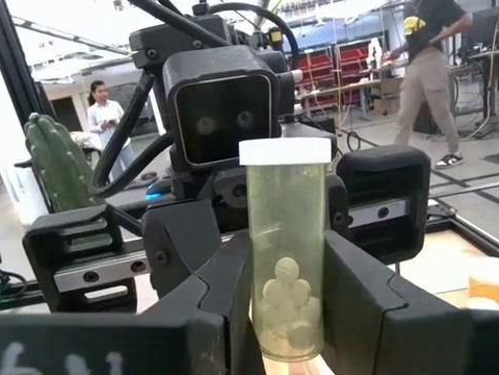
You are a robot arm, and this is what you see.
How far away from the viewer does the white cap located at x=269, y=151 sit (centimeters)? 9.1 centimeters or so.
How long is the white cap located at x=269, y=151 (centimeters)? My estimate is 2.5 centimeters.
